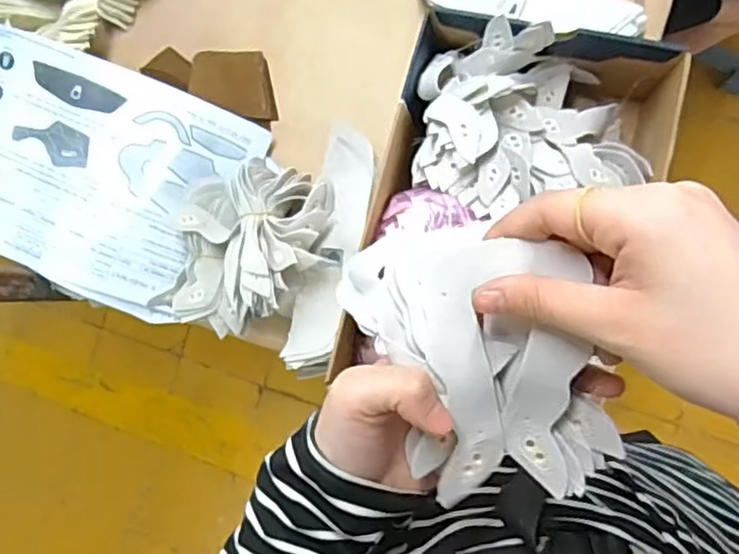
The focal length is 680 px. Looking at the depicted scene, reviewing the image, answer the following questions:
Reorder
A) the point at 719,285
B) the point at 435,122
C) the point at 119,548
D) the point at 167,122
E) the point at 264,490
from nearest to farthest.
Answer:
1. the point at 719,285
2. the point at 264,490
3. the point at 435,122
4. the point at 167,122
5. the point at 119,548

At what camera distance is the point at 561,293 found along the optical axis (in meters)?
0.263

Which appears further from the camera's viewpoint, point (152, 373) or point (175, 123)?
point (152, 373)

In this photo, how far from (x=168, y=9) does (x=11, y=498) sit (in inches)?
46.96

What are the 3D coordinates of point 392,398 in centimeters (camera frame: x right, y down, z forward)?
(0.9, 5.1, 28.8)

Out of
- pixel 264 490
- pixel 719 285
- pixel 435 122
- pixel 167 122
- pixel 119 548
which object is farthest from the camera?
pixel 119 548

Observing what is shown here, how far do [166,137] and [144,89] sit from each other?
1.98 inches

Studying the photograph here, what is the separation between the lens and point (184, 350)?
1.389 meters

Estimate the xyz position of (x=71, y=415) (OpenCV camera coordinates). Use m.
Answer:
(-0.648, 0.301, 1.420)

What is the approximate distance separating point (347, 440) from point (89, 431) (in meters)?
1.291

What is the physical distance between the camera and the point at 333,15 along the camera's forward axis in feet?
2.243

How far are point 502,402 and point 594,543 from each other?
3.98 inches

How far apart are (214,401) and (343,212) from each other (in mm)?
886

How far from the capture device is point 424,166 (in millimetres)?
582

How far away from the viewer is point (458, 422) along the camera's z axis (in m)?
0.311

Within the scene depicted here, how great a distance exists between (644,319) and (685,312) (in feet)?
0.046

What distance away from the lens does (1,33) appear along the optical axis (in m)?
0.618

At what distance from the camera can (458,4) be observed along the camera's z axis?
640 millimetres

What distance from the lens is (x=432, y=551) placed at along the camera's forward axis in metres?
0.382

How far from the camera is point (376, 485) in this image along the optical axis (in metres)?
0.328

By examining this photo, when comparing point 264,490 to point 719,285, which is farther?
point 264,490

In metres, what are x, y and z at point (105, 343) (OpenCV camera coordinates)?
(-0.567, 0.141, 1.407)

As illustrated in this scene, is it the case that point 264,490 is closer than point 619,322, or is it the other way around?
point 619,322
